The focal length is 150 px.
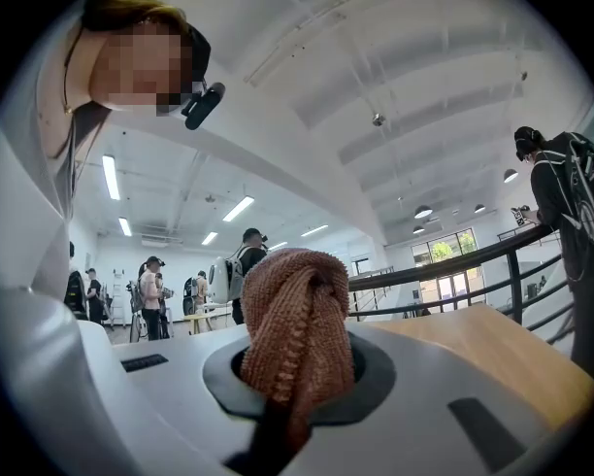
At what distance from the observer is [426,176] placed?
12.141 ft

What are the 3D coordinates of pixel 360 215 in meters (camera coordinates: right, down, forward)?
(1.644, -0.600, 3.610)

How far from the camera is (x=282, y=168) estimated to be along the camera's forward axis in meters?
1.497

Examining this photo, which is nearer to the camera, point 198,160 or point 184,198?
point 198,160

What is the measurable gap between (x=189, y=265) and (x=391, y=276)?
7358 mm

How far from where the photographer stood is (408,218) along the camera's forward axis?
6.197 metres

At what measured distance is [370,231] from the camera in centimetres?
420.5

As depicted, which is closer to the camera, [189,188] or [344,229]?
[189,188]

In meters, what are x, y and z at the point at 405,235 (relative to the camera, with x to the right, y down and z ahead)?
(5.381, -0.159, 6.330)

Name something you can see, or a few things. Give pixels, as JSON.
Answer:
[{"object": "knitted cloth", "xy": [294, 322]}]

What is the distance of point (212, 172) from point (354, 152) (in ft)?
11.495

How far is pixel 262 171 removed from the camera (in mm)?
1451

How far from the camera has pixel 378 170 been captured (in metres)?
3.769

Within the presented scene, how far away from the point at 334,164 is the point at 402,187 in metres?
3.221

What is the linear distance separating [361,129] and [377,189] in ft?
8.330

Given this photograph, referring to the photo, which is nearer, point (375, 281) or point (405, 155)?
point (375, 281)

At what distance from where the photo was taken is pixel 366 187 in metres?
4.554

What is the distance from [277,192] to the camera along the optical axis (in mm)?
4363
